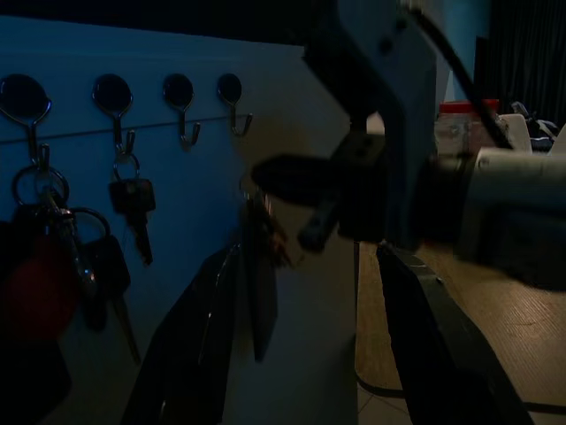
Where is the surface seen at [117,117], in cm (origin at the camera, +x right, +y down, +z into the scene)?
(-8.7, -4.9, 18.1)

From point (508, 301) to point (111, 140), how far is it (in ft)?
1.799

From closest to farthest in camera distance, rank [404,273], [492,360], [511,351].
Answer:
1. [492,360]
2. [404,273]
3. [511,351]

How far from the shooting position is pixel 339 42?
0.150 m

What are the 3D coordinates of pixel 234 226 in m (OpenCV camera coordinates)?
(-0.036, 0.011, 0.260)

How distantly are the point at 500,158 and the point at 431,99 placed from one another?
52 mm

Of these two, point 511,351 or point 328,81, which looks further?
point 511,351

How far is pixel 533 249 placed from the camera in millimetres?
168

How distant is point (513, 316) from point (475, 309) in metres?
0.046

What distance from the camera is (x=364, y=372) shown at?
1.249ft

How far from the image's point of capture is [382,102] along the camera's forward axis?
15.7 cm

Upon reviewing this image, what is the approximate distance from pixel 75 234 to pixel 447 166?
0.607 ft

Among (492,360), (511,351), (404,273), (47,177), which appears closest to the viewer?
(492,360)

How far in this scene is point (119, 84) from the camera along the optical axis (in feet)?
0.593

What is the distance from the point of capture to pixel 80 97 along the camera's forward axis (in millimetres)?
165

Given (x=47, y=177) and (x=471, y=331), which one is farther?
(x=47, y=177)

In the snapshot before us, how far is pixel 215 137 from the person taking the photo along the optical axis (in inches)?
9.32

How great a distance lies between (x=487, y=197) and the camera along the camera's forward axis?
17.2cm

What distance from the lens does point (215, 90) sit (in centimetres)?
23.2

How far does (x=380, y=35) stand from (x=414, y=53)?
0.67 inches

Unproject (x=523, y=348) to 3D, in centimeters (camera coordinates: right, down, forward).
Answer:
(29.0, 16.5, 41.6)

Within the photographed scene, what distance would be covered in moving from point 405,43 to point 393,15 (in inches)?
0.50

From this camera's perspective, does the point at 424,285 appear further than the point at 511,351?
No
